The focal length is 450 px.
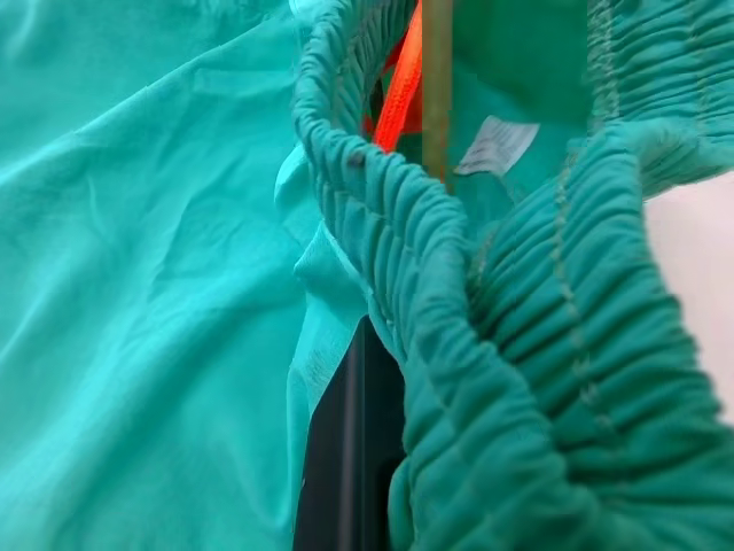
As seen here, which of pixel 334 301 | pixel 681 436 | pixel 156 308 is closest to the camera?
pixel 681 436

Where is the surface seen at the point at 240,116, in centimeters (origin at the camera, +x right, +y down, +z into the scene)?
(-4.7, -6.3, 17.4)

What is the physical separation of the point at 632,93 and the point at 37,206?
0.189m

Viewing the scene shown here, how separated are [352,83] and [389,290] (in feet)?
0.146

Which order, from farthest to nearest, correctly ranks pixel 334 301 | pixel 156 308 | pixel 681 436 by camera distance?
pixel 156 308 > pixel 334 301 > pixel 681 436

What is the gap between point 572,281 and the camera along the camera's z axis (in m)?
0.061

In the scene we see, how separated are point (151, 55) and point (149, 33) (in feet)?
0.039

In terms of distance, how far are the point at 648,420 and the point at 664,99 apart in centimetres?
7.3

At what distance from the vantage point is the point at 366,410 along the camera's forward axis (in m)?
0.063

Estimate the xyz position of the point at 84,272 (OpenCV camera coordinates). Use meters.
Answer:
(-0.094, -0.002, 0.151)

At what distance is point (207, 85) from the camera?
0.174 m

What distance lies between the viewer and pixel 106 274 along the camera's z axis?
152 millimetres

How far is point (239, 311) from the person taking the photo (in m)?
0.140

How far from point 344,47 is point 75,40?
0.162 metres

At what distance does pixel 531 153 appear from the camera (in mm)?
117

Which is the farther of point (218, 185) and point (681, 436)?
point (218, 185)

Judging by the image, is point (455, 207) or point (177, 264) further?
point (177, 264)

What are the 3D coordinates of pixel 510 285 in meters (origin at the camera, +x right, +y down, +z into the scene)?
(0.020, 0.001, 0.061)

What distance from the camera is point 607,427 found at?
6.2 cm

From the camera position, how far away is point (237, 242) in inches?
6.09

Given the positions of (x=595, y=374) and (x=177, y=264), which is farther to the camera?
(x=177, y=264)

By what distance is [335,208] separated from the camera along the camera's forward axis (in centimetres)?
7.3

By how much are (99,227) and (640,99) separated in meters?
0.167
